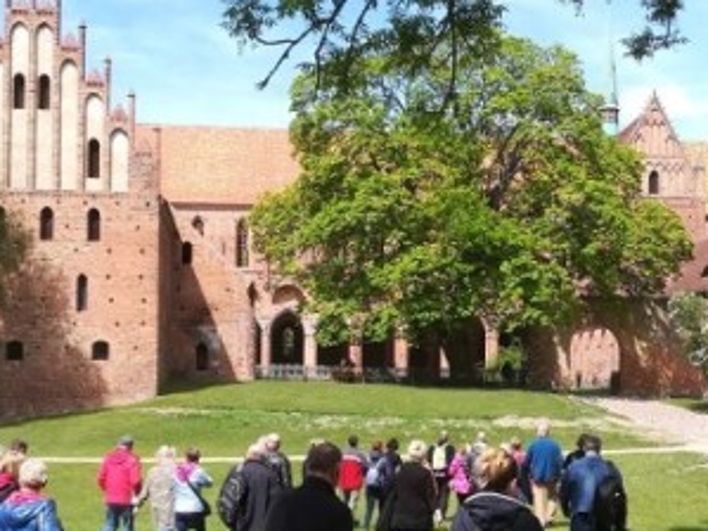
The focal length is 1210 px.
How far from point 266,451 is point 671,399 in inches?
1664

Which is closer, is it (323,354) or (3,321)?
(3,321)

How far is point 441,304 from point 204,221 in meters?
19.6

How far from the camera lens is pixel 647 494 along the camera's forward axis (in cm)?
2111

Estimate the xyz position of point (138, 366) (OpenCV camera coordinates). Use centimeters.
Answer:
(-806, 379, 4537)

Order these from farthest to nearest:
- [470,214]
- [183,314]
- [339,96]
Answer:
[183,314], [470,214], [339,96]

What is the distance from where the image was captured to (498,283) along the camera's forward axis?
43.0 metres

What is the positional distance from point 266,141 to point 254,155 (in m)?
1.18

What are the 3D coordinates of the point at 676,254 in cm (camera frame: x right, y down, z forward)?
(1260, -42, 4691)

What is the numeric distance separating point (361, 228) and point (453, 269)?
3731 mm

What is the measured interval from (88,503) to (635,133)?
46.7 meters

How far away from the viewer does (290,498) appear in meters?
6.84

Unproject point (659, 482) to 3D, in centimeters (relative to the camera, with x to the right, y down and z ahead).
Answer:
(593, 420, 2297)

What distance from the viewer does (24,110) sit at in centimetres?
4397

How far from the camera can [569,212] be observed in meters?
44.9

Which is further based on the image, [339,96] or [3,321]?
[3,321]

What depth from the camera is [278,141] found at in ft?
203

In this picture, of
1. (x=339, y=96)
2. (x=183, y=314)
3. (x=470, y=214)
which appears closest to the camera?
(x=339, y=96)

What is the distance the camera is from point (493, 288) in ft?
142

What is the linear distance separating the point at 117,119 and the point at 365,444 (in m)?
18.7

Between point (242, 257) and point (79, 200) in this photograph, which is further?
point (242, 257)

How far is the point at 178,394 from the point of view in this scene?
45891 mm

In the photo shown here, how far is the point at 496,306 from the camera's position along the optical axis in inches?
1716
